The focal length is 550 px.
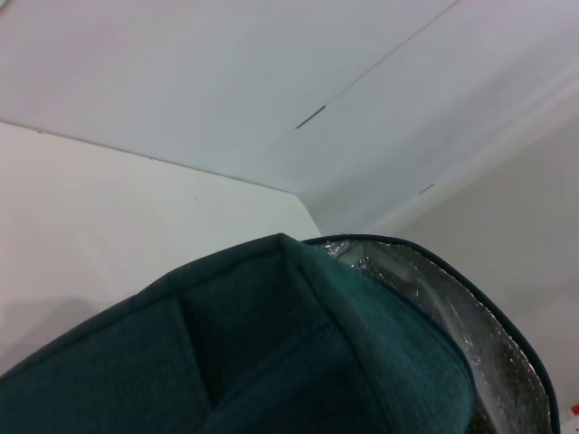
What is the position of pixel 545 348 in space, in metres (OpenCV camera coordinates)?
(0.708, 0.349, 1.505)

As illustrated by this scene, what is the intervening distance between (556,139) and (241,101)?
122.5 cm

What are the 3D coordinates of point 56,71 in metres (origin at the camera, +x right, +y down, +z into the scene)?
(-0.154, -0.100, 0.377)

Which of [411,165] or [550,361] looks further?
[550,361]

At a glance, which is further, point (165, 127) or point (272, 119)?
point (272, 119)

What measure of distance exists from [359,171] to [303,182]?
135mm

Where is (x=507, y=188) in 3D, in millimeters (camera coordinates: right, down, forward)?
(612, -86, 1518)

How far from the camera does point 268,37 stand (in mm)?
461

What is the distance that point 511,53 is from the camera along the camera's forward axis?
2.548 ft

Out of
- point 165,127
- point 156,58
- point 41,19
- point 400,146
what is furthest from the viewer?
point 400,146

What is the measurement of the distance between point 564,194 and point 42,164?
1.41 meters

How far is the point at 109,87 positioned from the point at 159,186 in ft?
0.43

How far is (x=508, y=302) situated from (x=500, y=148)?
0.45m

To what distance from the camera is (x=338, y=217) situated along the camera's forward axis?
3.691ft

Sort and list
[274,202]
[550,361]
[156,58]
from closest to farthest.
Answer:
[156,58]
[274,202]
[550,361]

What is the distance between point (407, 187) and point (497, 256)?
0.49m

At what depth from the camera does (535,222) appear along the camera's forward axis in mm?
1496

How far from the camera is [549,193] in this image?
1.48 metres

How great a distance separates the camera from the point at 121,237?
0.43 metres

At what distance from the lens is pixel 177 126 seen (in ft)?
1.68

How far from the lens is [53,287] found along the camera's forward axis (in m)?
0.34

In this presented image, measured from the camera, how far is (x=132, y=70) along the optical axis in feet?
1.35

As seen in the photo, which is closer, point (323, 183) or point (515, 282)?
point (323, 183)
